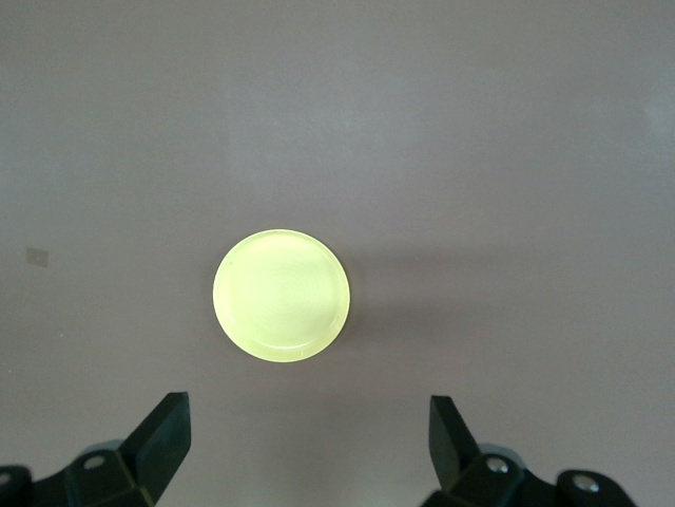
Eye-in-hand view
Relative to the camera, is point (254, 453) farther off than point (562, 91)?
yes
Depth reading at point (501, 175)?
54.2 cm
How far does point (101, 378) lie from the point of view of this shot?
59.4 cm
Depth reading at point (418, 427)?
59.8 cm
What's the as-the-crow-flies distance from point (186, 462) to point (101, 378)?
17.7 cm
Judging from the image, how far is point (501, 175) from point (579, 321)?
23.5 cm
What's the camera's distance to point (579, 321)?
57.0 cm
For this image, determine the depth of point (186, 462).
61.4 cm
